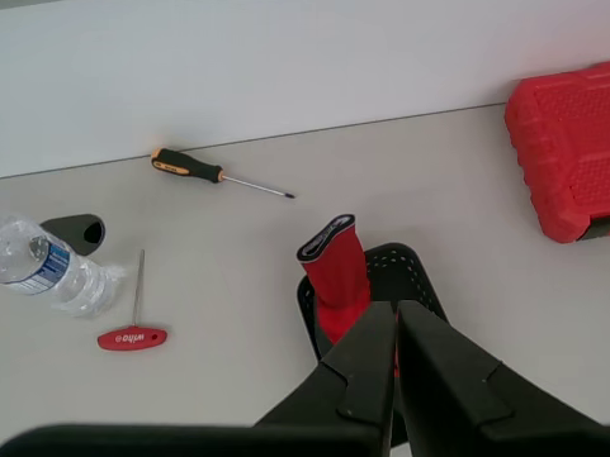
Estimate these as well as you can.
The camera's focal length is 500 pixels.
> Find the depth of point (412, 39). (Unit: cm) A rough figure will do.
46cm.
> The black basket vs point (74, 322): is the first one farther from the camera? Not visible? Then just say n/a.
Nope.
